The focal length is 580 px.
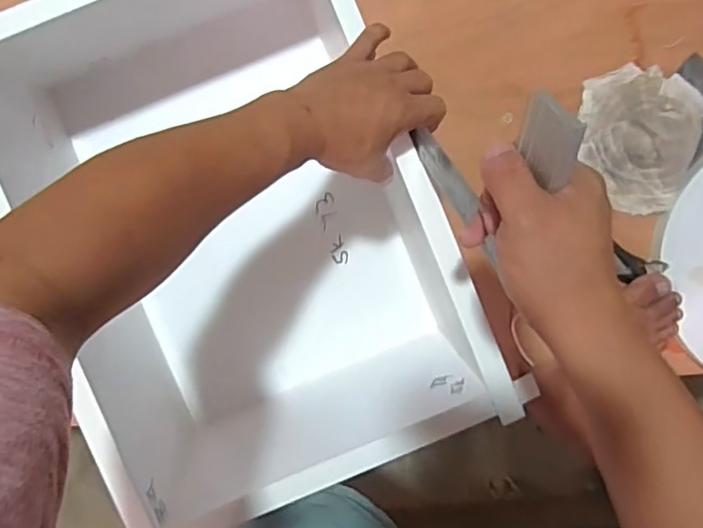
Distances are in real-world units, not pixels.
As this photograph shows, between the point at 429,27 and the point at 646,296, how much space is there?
428mm

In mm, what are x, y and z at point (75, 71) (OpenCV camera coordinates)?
(-313, -218, 617)

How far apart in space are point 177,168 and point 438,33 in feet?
1.645

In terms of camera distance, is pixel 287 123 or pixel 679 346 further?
pixel 679 346

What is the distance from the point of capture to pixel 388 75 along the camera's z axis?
46.1cm

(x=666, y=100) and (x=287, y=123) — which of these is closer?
(x=287, y=123)

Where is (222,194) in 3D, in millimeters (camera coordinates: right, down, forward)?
(-79, -44, 350)

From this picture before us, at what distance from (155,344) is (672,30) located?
2.494ft

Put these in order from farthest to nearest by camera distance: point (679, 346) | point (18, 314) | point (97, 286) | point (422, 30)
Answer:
point (679, 346) > point (422, 30) > point (97, 286) > point (18, 314)

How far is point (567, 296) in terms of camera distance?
1.050 feet

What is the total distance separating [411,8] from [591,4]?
0.748 feet

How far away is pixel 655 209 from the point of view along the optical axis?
75.4 cm

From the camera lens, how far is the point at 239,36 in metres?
0.673

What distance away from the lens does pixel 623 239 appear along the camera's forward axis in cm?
76.1

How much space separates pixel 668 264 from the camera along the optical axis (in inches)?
29.56

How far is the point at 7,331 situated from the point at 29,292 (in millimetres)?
21

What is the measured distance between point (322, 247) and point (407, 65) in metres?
0.294

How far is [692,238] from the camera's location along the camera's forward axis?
0.749m

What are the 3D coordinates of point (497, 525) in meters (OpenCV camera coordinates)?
(0.287, 0.512, 1.280)

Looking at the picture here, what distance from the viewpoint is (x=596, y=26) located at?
723 mm

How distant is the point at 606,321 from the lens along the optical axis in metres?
0.316

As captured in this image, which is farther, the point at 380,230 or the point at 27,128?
the point at 380,230

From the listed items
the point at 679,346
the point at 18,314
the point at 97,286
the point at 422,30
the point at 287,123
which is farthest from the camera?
the point at 679,346
